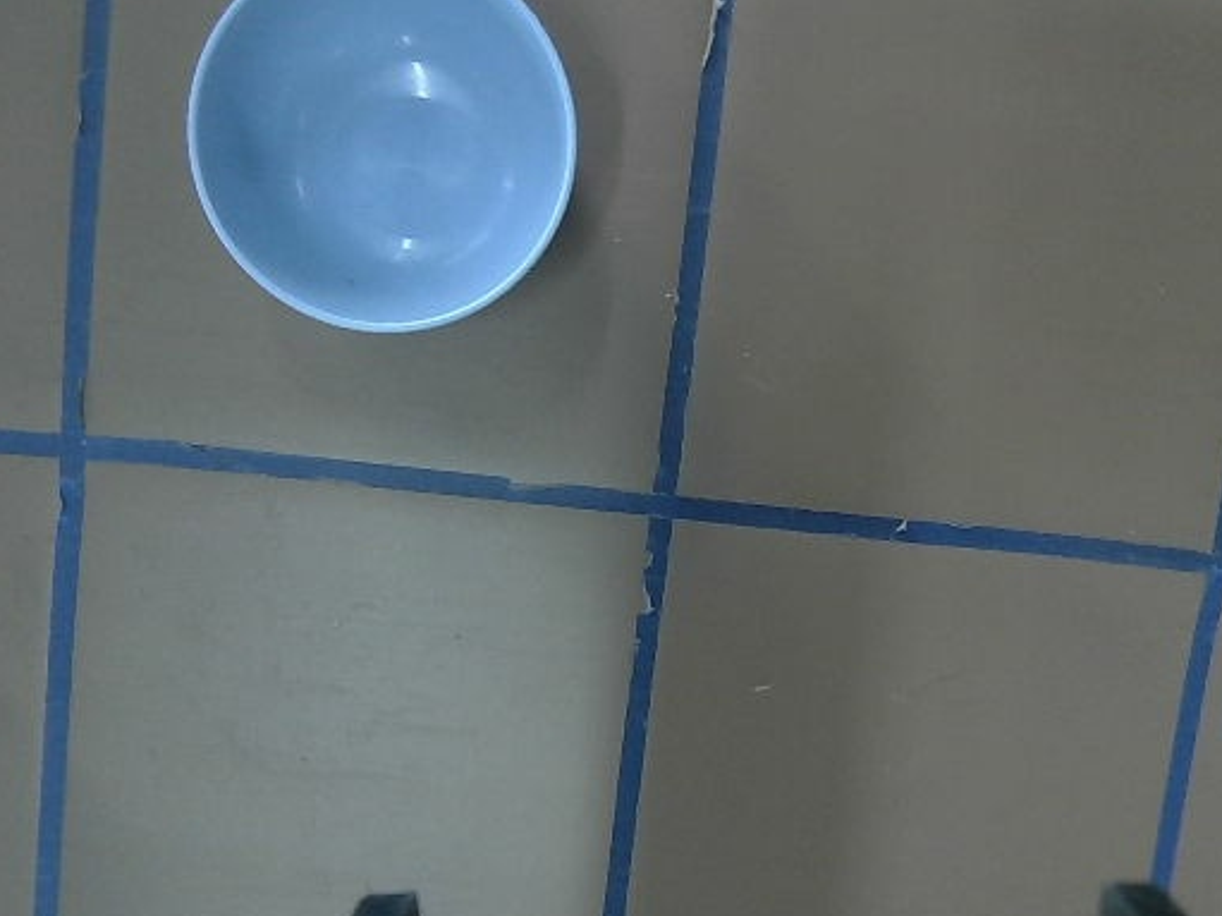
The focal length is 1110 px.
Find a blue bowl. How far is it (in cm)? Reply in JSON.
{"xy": [381, 111], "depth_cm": 43.2}
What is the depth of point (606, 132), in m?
0.446
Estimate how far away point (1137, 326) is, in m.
0.465
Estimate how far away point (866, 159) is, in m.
0.452
